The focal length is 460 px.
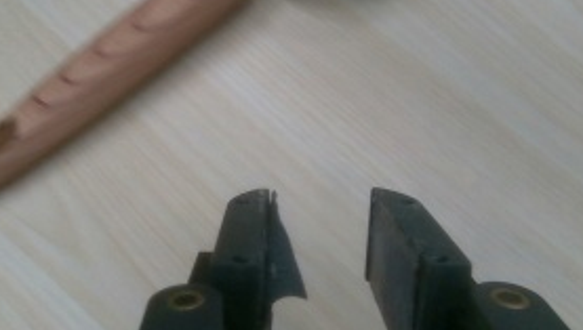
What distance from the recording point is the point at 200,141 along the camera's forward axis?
161mm

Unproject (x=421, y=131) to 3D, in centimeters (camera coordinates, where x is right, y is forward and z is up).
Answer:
(4.4, 15.7, 1.1)

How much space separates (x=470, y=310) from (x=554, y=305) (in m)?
0.093

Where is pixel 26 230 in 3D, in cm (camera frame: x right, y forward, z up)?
(-9.4, 15.6, -2.3)

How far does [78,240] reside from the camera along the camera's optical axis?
0.507 ft

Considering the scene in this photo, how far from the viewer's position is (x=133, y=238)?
0.154 meters

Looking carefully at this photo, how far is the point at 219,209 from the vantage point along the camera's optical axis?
0.508 feet

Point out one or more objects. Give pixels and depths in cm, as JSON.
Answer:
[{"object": "handle", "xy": [116, 62], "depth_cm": 15.0}]

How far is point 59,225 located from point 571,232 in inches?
6.73

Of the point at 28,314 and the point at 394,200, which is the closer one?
the point at 394,200

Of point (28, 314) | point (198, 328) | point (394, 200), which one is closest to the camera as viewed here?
point (198, 328)

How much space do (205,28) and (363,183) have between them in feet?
0.249

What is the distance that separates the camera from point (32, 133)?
0.149 metres

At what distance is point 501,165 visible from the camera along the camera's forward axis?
0.153 m

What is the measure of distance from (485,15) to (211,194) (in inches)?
4.50

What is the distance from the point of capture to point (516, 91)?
6.25 inches

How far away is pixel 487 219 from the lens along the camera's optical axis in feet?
0.490
